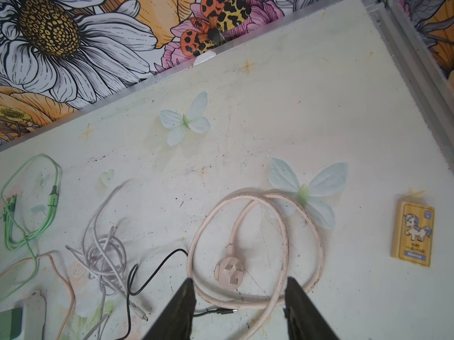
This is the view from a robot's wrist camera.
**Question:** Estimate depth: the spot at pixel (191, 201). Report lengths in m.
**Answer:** 0.310 metres.

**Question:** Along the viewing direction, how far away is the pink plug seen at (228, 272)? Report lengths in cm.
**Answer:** 23.1 centimetres.

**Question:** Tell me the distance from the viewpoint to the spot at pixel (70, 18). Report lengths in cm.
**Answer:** 34.9 centimetres.

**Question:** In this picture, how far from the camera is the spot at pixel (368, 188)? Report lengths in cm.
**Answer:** 22.8 centimetres.

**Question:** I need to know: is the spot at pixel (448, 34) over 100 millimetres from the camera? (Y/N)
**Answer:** Y.

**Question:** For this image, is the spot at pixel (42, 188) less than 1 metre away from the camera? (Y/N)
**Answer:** Y.

